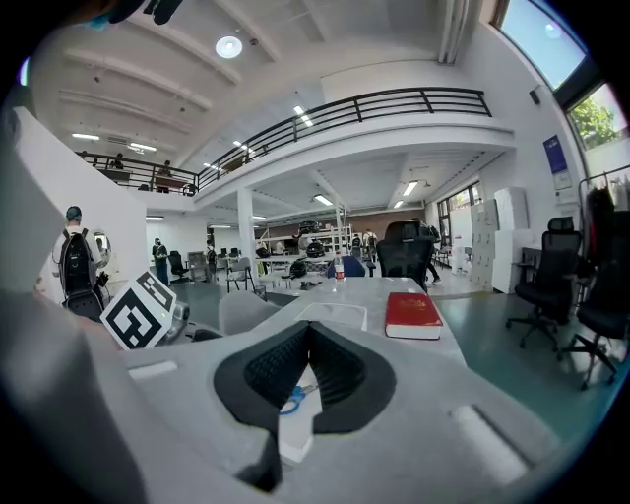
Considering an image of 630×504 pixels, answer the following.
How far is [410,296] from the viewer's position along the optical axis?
548mm

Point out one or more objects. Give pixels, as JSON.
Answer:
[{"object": "scissors", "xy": [293, 399]}]

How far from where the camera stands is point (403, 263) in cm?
120.6

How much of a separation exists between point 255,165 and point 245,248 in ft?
5.686

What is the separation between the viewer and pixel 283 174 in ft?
8.611

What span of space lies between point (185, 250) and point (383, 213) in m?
6.948

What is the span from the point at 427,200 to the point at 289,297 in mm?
5142

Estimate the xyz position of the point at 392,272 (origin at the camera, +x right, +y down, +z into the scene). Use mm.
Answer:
(737, 210, 1265)

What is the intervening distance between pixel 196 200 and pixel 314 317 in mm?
5236

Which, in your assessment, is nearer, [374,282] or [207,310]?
[374,282]

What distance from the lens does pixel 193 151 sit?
3961 millimetres

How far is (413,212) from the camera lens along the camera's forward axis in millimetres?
4294

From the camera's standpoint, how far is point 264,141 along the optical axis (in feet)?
9.429

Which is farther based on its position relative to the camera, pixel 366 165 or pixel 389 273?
pixel 366 165

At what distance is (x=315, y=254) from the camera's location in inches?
101.60

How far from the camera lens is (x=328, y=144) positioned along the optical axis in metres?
2.125

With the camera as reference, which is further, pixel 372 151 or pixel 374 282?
pixel 372 151

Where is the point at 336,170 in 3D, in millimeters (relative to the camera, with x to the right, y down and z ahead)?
(536, -1761, 3085)
